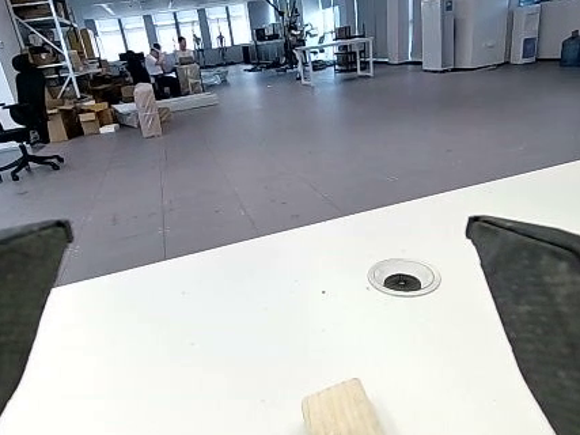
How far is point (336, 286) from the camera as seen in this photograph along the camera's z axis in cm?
37.9

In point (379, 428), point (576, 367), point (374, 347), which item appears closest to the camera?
point (576, 367)

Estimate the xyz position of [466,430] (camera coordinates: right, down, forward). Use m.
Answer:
(0.097, 0.116, 0.222)

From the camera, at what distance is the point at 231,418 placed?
0.25 m

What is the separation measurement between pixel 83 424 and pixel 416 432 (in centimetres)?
20.5

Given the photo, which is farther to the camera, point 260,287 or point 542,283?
point 260,287

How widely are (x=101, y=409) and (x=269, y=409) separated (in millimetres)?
114

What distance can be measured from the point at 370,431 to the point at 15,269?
0.19 metres

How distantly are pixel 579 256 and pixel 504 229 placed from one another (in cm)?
2.0

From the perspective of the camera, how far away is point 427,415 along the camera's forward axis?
0.23 m

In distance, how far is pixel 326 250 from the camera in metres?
0.45

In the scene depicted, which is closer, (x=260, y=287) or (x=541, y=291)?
(x=541, y=291)

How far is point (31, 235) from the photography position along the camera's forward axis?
0.276 feet

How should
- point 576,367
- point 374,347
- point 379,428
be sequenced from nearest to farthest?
point 576,367 < point 379,428 < point 374,347

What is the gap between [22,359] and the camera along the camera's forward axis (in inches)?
3.19

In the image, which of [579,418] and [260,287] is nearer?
[579,418]

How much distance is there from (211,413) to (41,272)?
206mm

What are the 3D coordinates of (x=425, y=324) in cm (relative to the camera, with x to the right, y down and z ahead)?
(10.6, 8.3, 31.7)

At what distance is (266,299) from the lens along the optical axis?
1.224 ft

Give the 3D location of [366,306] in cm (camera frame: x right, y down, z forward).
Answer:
(6.5, 7.6, 34.7)

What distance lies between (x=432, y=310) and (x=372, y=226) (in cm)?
17.0

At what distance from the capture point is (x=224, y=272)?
0.43 metres

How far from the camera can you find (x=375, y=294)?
1.181 feet
